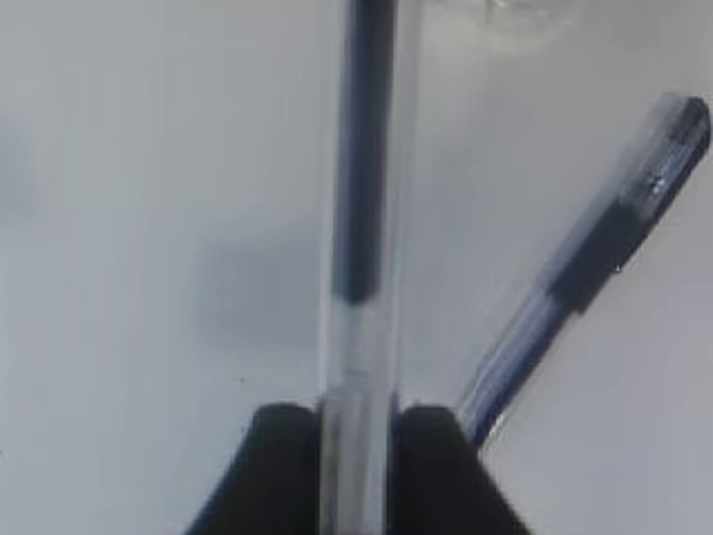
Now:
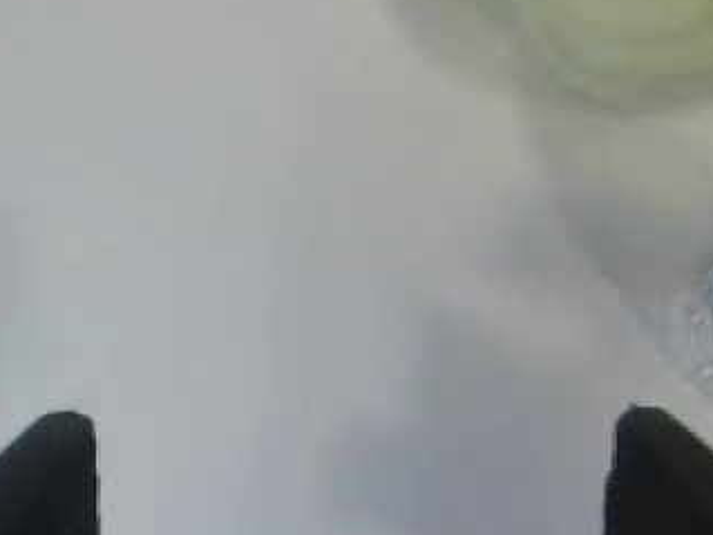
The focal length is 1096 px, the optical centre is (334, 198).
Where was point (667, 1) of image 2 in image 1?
out of view
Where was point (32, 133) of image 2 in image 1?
out of view
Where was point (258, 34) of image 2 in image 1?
out of view
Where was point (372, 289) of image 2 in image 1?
out of view
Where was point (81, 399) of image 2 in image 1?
out of view
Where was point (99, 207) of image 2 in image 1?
out of view
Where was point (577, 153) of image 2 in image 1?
out of view
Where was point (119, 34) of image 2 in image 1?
out of view
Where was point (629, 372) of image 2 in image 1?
out of view
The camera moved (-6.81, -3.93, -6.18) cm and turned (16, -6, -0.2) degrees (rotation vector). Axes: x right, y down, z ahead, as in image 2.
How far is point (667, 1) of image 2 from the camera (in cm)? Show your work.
Match in image 1: out of view, so can't triangulate
Depth by eye ≈ 41.1 cm
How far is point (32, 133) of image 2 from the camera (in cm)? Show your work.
Match in image 1: out of view, so can't triangulate
Depth by eye ≈ 34.8 cm
